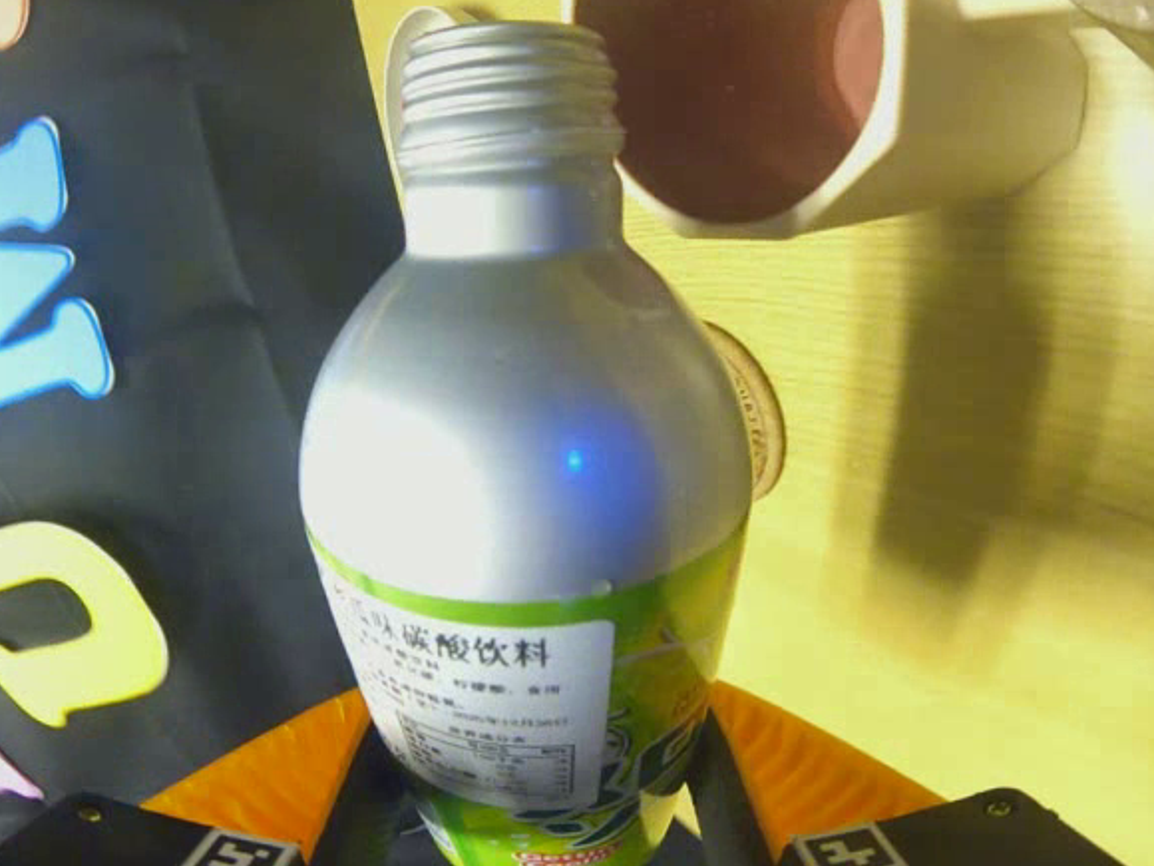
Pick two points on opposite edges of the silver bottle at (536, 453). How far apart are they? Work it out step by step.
Actual span ≈ 5.8 cm
Edge pixels: (309, 527), (732, 391)
Span in the image = √((732 - 309)² + (527 - 391)²) = 444 px
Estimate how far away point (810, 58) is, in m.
0.15
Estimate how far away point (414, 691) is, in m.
0.09
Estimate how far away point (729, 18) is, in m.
0.13
